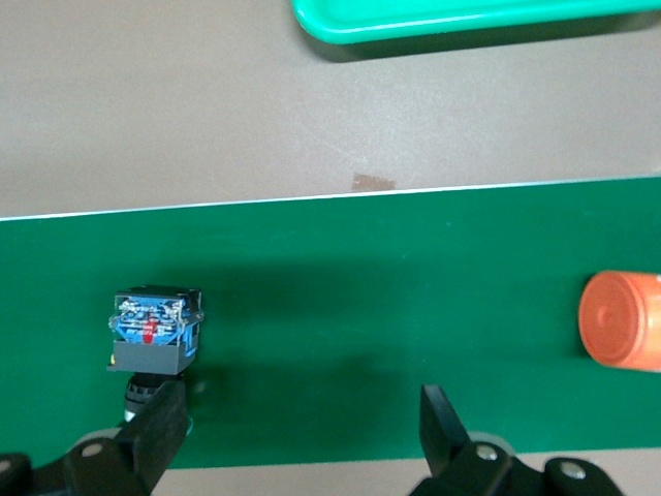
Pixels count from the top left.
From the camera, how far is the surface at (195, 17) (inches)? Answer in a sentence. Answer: The distance between the lens and the surface at (195, 17) is 10.4 inches.
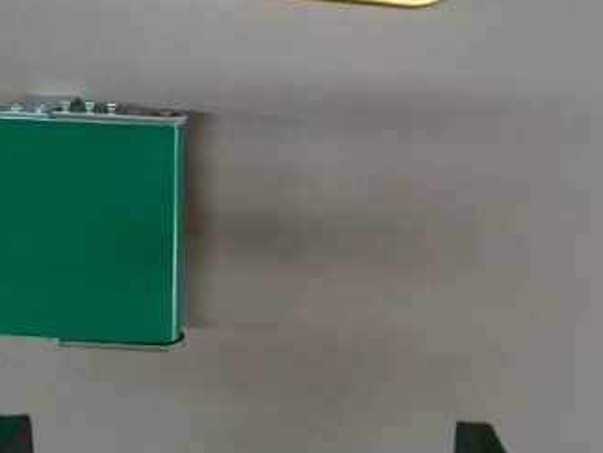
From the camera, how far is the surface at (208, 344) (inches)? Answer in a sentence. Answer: The distance between the lens and the surface at (208, 344) is 22.3 inches.
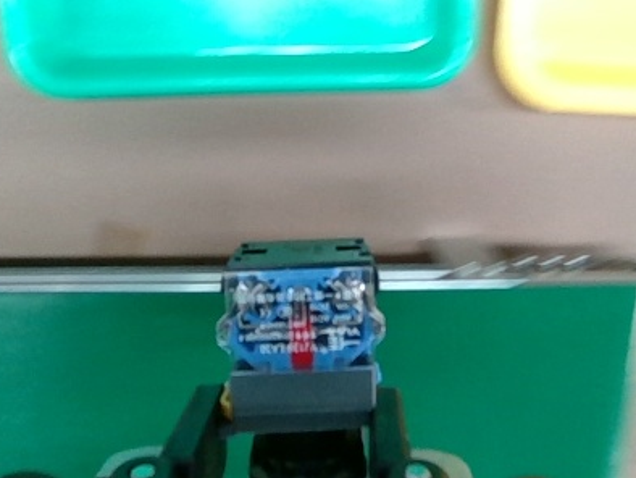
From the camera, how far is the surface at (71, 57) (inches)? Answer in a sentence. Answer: The distance between the lens and the surface at (71, 57) is 13.7 inches.
